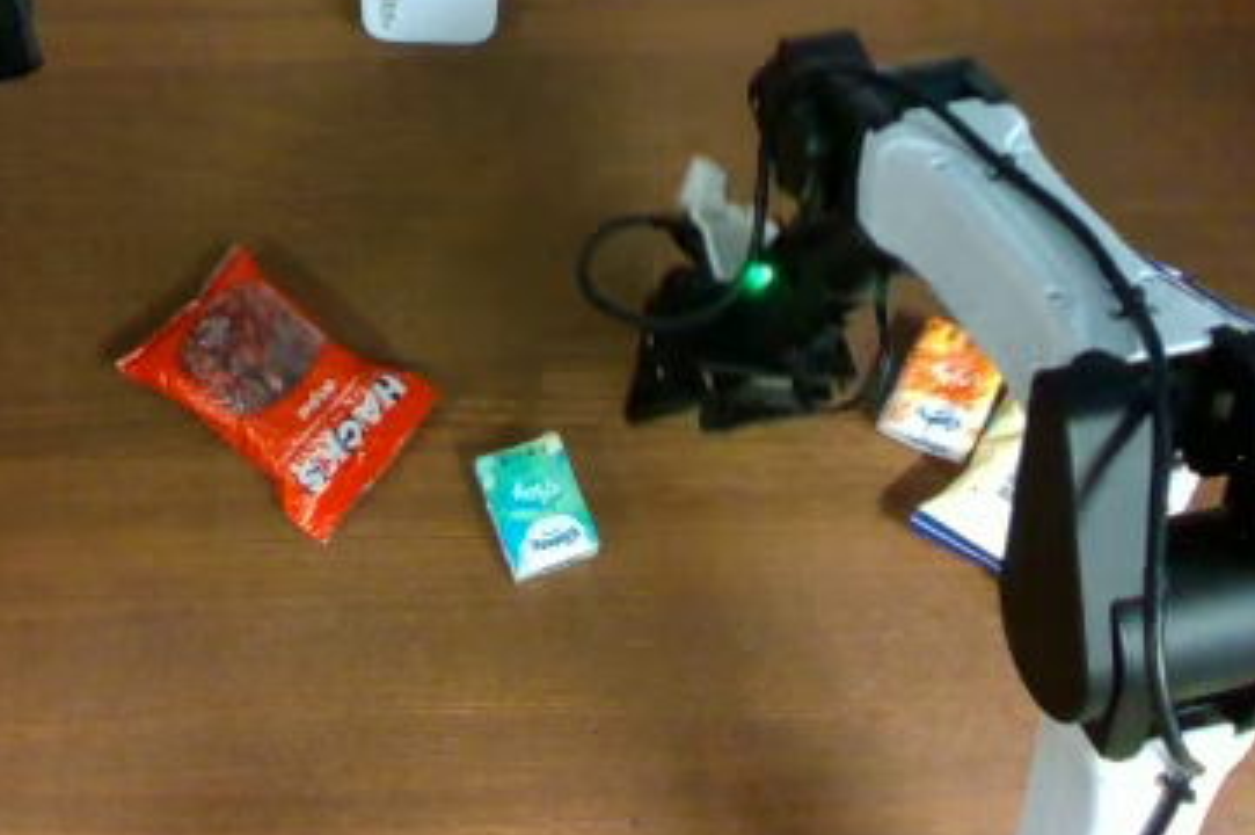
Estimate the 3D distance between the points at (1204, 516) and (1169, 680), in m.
0.059
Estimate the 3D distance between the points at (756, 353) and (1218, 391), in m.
0.289
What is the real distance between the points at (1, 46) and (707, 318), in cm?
36.7
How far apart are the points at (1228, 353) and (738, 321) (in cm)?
30.1
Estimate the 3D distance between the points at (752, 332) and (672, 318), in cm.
4.8
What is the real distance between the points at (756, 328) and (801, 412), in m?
0.071
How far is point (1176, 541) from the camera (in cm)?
52.6
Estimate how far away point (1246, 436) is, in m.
0.540
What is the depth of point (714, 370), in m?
0.788
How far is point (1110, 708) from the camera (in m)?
0.520
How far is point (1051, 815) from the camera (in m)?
0.610
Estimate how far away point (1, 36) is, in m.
0.667
